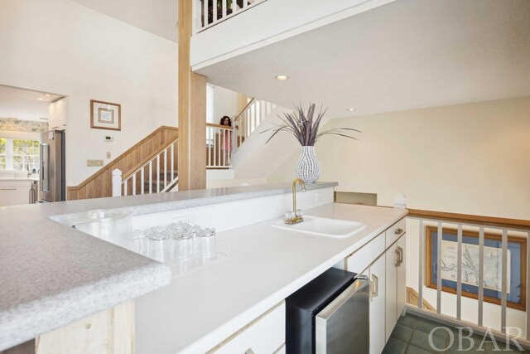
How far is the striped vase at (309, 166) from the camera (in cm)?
229.5
